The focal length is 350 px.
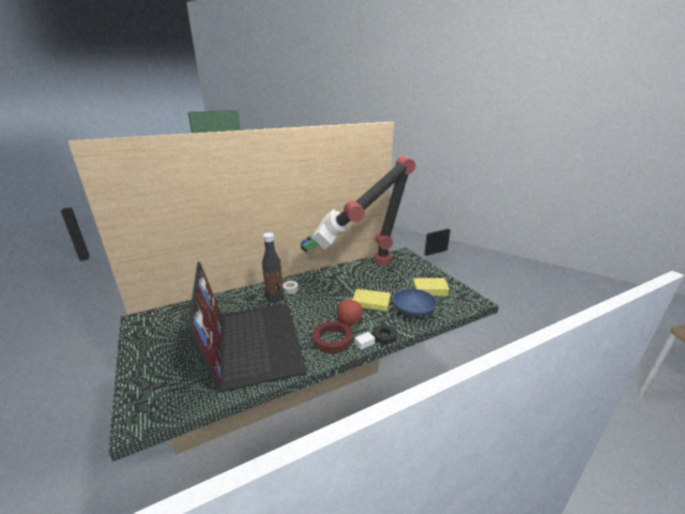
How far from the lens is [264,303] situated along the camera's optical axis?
3.735 ft

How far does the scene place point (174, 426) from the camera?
732 millimetres

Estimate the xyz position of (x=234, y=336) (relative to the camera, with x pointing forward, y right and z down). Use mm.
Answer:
(971, -302, 224)

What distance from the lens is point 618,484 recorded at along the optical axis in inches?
58.65

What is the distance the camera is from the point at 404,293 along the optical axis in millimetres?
1143

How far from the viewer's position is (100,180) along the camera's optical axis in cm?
104.9

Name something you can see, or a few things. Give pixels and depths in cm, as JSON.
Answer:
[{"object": "laptop", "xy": [243, 341], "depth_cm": 95.5}, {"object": "sponge", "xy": [373, 300], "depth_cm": 110.4}]

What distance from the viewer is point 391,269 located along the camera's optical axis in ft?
4.418

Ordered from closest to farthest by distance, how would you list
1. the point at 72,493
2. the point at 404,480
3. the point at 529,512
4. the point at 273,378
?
the point at 404,480, the point at 273,378, the point at 529,512, the point at 72,493

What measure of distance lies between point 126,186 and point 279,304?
606mm

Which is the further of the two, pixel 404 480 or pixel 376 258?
pixel 376 258

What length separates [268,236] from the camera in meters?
1.055

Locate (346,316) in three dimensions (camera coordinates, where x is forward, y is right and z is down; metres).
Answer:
(0.999, 0.011, 0.171)

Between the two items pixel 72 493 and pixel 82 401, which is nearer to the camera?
pixel 72 493

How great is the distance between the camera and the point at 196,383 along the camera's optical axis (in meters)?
0.836

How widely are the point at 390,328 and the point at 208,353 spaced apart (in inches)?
19.25

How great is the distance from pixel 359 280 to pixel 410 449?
0.829 m

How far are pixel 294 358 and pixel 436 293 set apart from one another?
0.530 metres
